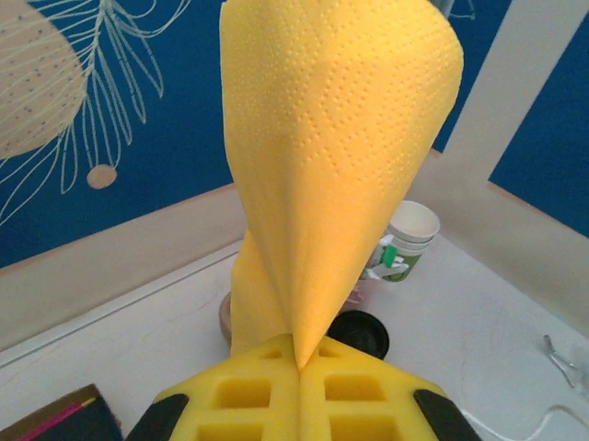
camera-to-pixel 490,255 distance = 78.8 cm
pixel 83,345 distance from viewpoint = 51.9 cm
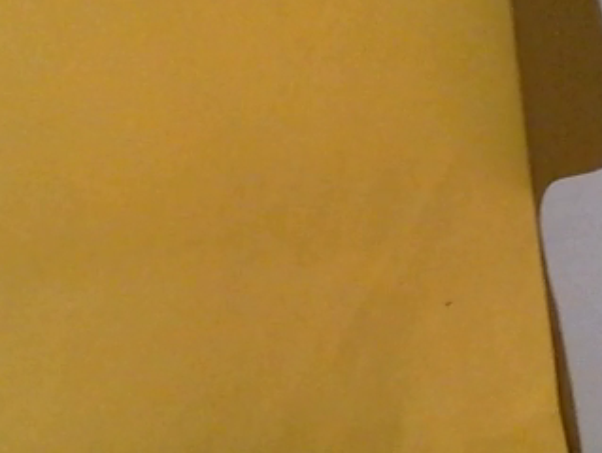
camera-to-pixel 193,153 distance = 14.2 cm
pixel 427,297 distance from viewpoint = 14.6 cm
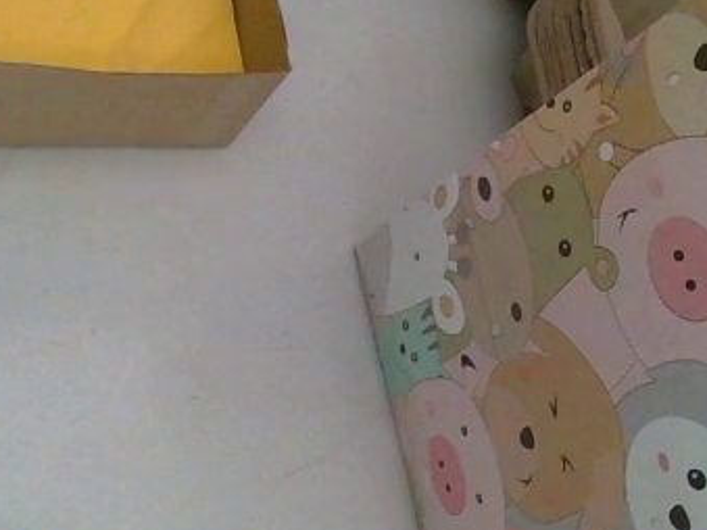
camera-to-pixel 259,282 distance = 32.2 cm
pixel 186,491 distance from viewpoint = 28.1 cm
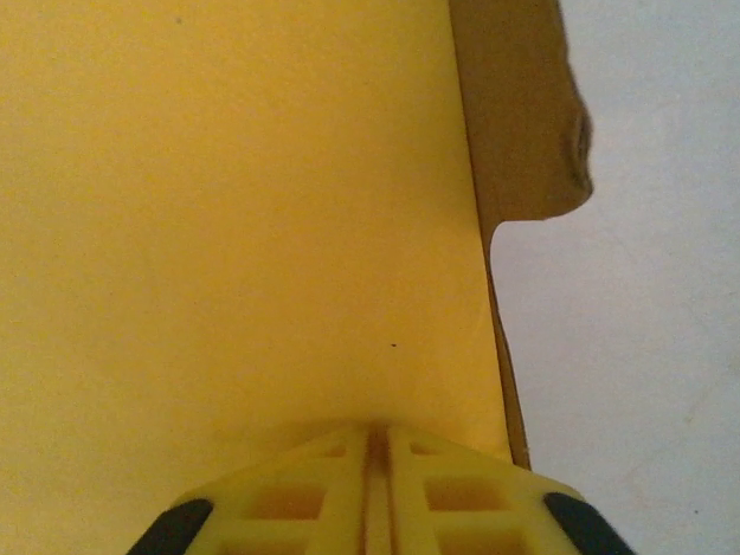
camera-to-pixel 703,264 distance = 11.4 cm
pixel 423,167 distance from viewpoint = 9.4 cm
